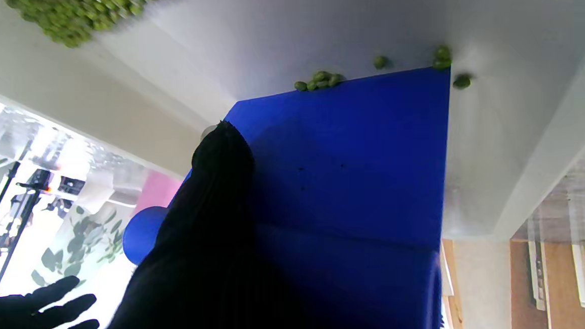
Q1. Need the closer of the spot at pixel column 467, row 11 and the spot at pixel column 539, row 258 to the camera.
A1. The spot at pixel column 467, row 11, it seems.

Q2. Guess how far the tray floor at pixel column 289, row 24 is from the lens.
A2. It's about 111 millimetres away.

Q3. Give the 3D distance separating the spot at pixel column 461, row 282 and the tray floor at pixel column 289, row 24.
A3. Around 401 millimetres.

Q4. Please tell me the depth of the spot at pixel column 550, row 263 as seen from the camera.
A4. The depth is 336 millimetres.

